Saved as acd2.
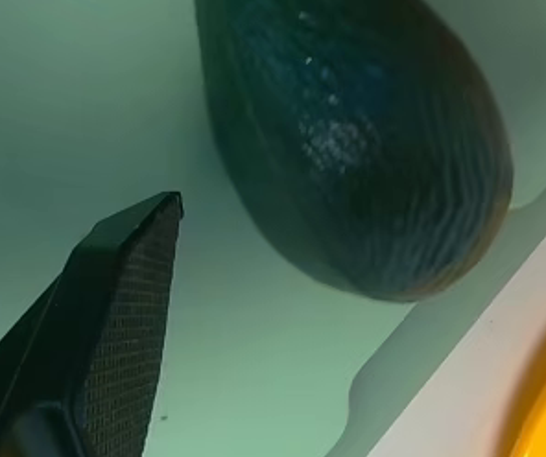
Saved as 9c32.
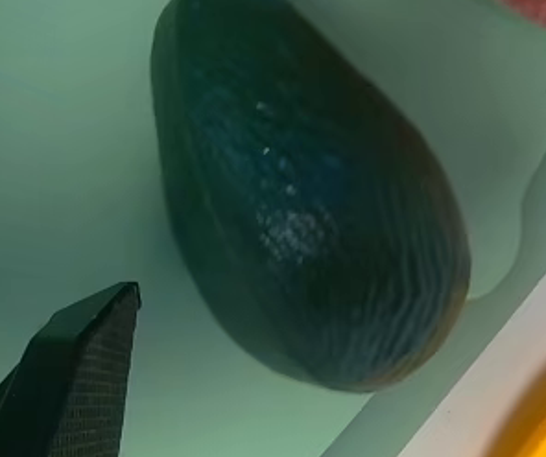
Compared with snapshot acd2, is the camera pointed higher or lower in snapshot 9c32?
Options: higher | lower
higher
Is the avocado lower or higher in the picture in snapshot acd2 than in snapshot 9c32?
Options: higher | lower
higher
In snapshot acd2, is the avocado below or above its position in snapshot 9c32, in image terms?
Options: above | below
above
